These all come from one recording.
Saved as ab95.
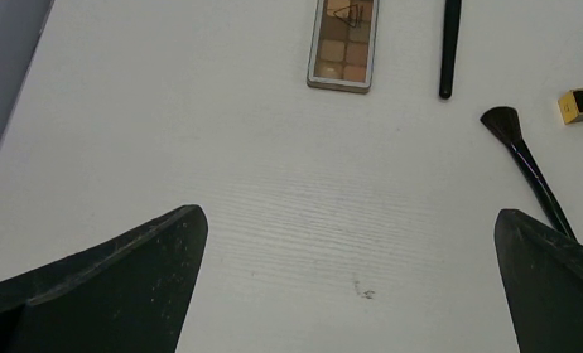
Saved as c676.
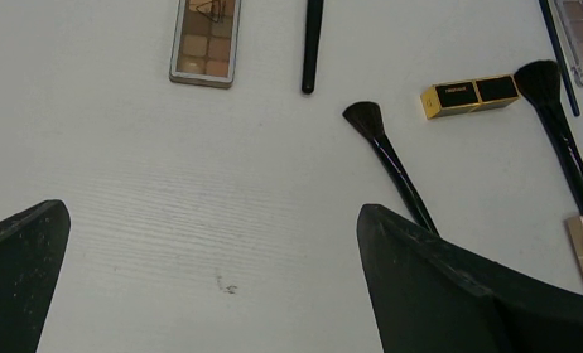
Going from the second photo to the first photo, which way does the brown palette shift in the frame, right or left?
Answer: right
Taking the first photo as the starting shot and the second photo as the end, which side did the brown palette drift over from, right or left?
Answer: right
